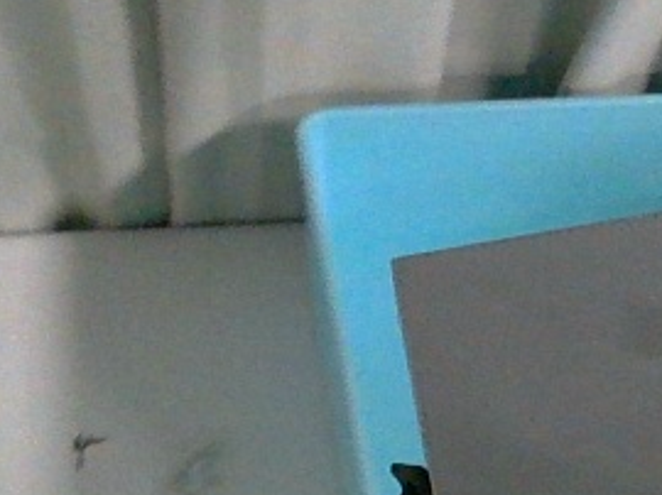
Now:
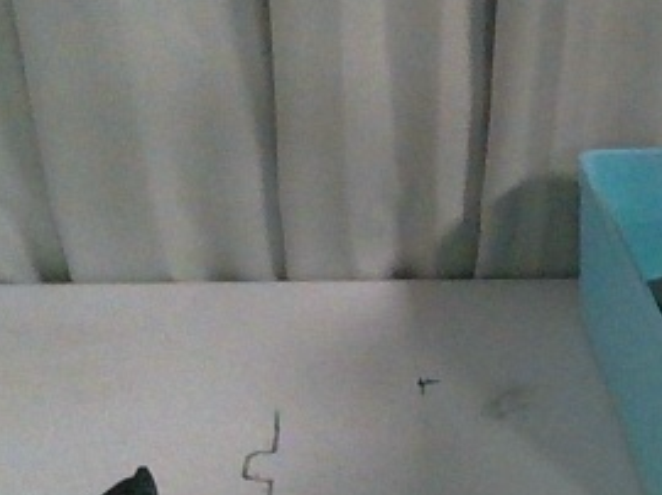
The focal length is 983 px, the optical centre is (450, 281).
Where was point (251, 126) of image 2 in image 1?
out of view
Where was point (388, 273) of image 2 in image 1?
[46, 223]
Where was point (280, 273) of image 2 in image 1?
out of view
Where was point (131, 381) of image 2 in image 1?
out of view
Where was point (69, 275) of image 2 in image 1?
out of view
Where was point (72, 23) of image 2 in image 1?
out of view
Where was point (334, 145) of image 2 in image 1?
out of view
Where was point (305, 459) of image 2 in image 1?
out of view
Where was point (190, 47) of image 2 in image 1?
out of view
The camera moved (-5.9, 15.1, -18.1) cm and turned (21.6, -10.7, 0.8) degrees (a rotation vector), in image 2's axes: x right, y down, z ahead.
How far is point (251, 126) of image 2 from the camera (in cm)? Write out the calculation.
Same point in image 1: out of view, so can't triangulate
Depth ≈ 55.8 cm
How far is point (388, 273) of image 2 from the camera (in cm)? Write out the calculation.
Same point in image 1: (46, 223)
Lens distortion: small
With the camera's turn undone = (46, 223) rotated by (-21.6, 10.7, -0.8) degrees = (237, 602)
Disparity in y = 602 − 273 = 329 px
Pixels from centre = 602 − 281 = 321 px
Depth = (focal length × move down − pixels from centre × move ahead) / disparity = (983 × 15.1 − 321 × (-18.1)) / 329 = (14843.3 − (-5810.1)) / 329 = 20653.4 / 329 = 62.8 cm
